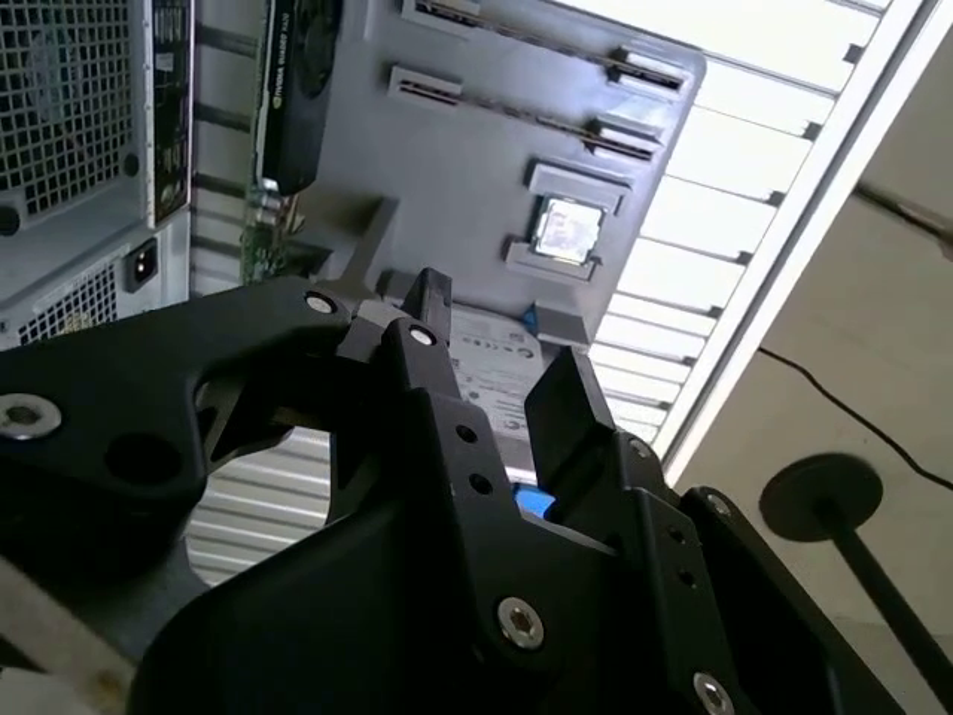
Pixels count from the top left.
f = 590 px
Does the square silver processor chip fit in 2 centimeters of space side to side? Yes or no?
No

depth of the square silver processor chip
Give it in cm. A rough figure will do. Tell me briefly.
Depth: 34 centimeters.

